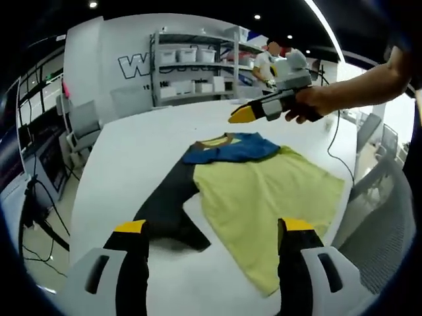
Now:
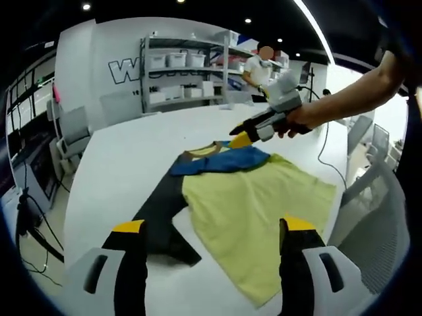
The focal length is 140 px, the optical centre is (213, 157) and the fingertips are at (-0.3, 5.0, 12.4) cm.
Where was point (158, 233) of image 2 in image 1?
[168, 217]
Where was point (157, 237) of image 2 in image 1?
[167, 222]
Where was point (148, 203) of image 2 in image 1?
[159, 189]
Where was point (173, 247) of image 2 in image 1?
[182, 231]
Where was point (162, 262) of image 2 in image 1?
[171, 246]
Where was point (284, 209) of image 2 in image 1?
[293, 199]
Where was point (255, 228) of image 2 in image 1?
[264, 216]
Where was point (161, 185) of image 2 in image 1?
[173, 173]
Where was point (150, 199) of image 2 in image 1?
[161, 185]
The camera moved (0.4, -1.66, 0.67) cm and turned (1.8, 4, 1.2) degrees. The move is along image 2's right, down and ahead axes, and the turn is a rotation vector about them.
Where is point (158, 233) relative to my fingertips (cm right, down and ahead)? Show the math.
Match in image 1: (168, 217)
Lens distortion: too large to triangulate
Depth by eye ≈ 19.3 cm
Right of the camera ≈ -9.0 cm
Down from the camera ≈ 12.5 cm
Offset = (right, down, depth) - fingertips = (-9.0, 12.5, 19.3) - (-0.3, 5.0, 12.4) = (-8.7, 7.5, 6.9) cm
Would closing now pinch that exact spot? no
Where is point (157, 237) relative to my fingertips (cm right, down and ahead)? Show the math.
Match in image 1: (167, 222)
Lens distortion: too large to triangulate
Depth by eye ≈ 17.8 cm
Right of the camera ≈ -8.6 cm
Down from the camera ≈ 12.5 cm
Offset = (right, down, depth) - fingertips = (-8.6, 12.5, 17.8) - (-0.3, 5.0, 12.4) = (-8.3, 7.5, 5.4) cm
Would closing now pinch that exact spot? no
